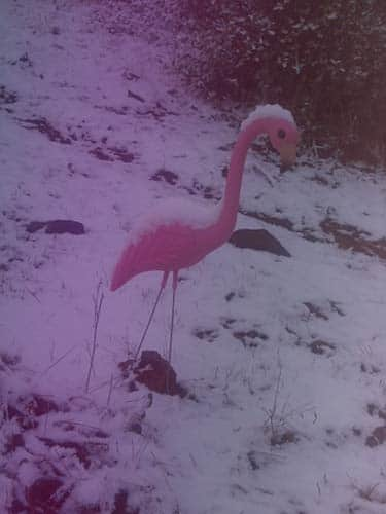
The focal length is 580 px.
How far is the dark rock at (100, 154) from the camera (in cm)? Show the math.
Endpoints: (95, 147), (112, 162)
Actual size: about 28.9 cm
Size in the image = sqrt((112 - 95)^2 + (162 - 147)^2) = 23 px
Distance = focal length * actual size / size in the image = 580 * 28.9 / 23 = 728.8 cm
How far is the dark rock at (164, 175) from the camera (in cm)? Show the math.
Endpoints: (153, 173), (178, 179)
Actual size: about 33.3 cm
Size in the image = sqrt((178 - 153)^2 + (179 - 173)^2) = 26 px
Distance = focal length * actual size / size in the image = 580 * 33.3 / 26 = 742.8 cm
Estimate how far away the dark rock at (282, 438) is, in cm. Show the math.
Endpoints: (270, 439), (297, 435)
Actual size: about 16.2 cm
Size in the image = sqrt((297 - 270)^2 + (439 - 435)^2) = 27 px
Distance = focal length * actual size / size in the image = 580 * 16.2 / 27 = 348.0 cm
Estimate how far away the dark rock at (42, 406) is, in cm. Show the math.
Endpoints: (26, 406), (57, 406)
Actual size: about 17.6 cm
Size in the image = 57 - 26 = 31 px
Distance = focal length * actual size / size in the image = 580 * 17.6 / 31 = 329.3 cm
